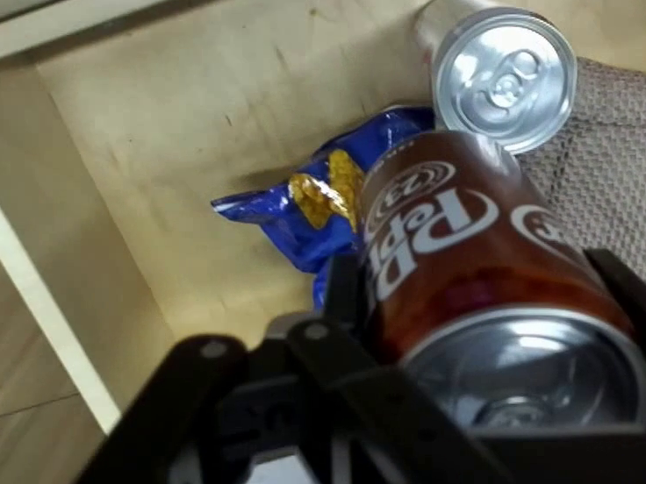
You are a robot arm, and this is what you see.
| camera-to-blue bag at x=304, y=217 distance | 12.6 inches |
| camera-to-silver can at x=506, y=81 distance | 9.6 inches |
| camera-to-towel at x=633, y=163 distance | 12.4 inches |
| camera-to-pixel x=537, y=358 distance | 4.9 inches |
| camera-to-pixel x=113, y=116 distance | 14.2 inches |
